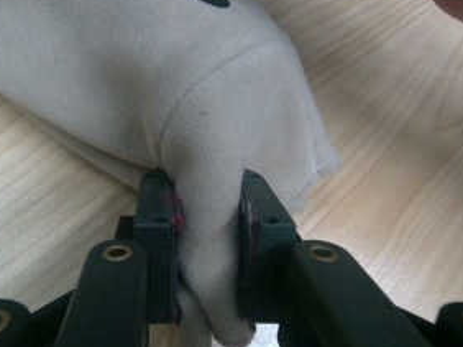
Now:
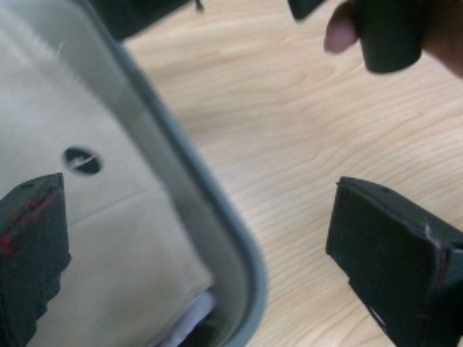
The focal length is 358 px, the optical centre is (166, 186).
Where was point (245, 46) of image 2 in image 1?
out of view
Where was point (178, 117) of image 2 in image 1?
out of view
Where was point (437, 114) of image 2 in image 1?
out of view
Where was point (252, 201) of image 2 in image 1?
out of view
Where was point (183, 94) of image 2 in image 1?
out of view
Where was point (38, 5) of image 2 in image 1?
out of view
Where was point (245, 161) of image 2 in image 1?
out of view
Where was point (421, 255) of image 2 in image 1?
on the gripper
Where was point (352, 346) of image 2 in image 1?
out of view
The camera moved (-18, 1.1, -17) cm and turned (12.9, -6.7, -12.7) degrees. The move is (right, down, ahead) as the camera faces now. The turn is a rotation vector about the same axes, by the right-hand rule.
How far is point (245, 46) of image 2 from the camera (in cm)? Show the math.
Same point in image 1: out of view, so can't triangulate
Estimated depth ≈ 39.0 cm
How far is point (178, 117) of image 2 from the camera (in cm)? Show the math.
Same point in image 1: out of view, so can't triangulate
Estimated depth ≈ 31.2 cm
